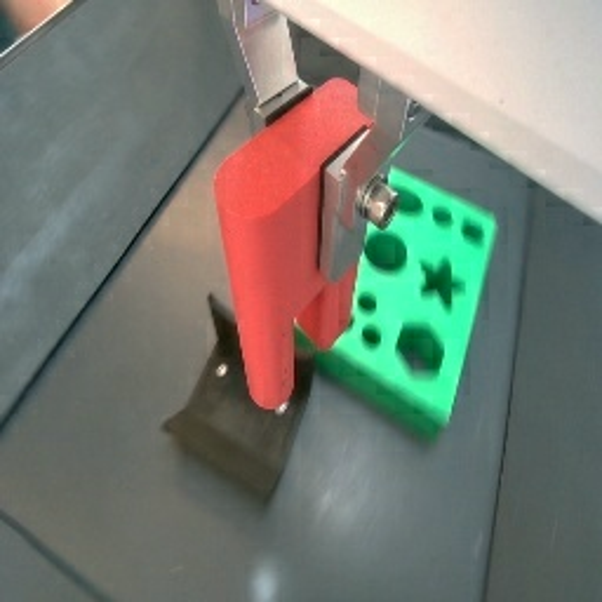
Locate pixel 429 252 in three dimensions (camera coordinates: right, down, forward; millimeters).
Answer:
(164, -44, 445)

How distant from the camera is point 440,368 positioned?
38.1cm

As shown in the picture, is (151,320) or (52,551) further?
(151,320)

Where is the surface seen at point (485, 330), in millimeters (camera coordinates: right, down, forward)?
(240, 28, 458)

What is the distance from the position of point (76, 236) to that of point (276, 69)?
42.2 cm

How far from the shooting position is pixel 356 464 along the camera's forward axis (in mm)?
387

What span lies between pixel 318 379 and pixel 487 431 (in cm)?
19.2

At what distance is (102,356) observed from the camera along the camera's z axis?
435 mm

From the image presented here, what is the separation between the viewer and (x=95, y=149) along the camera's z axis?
0.482 m

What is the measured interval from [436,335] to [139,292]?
0.364m

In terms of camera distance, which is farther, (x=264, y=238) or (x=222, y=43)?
(x=222, y=43)

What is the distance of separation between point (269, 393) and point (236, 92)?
0.573 m

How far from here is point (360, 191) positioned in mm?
117

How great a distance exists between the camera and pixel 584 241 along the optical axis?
0.448m

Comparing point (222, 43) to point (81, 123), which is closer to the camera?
point (81, 123)

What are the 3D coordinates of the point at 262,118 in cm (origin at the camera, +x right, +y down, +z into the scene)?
(-1.1, -4.9, 13.1)

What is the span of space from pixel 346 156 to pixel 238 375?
1.072ft

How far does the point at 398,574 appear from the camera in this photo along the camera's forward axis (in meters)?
0.345

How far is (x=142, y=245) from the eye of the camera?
506 mm

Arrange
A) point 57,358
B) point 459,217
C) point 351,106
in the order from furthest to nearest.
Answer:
point 459,217 → point 57,358 → point 351,106

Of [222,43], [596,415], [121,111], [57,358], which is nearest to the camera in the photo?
[596,415]

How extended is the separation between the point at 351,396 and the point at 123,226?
345 mm

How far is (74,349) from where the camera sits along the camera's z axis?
0.437 meters
